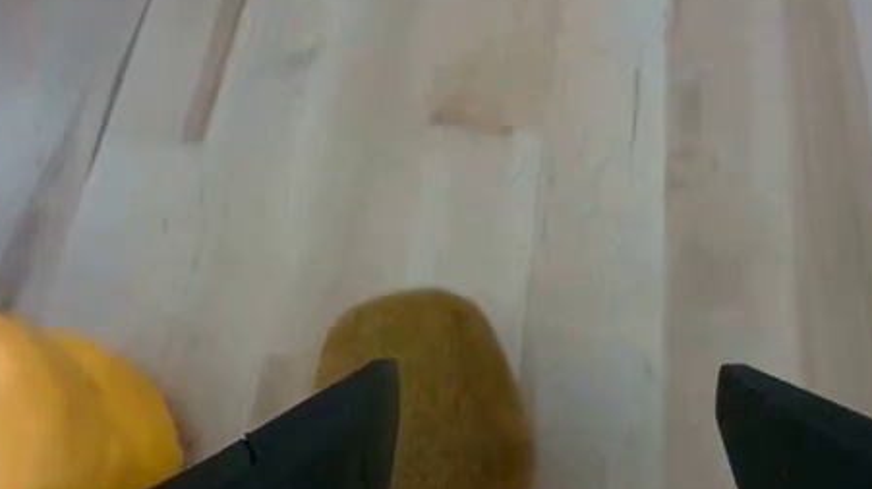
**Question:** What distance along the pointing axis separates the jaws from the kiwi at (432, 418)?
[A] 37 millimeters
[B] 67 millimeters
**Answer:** A

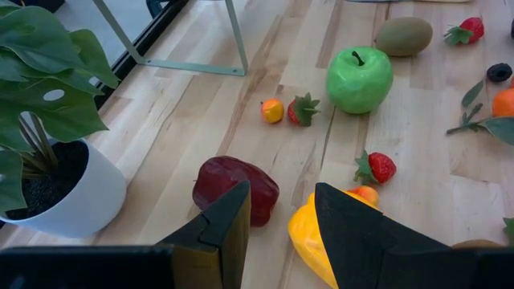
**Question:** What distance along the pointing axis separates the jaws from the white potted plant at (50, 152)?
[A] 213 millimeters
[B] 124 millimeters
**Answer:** B

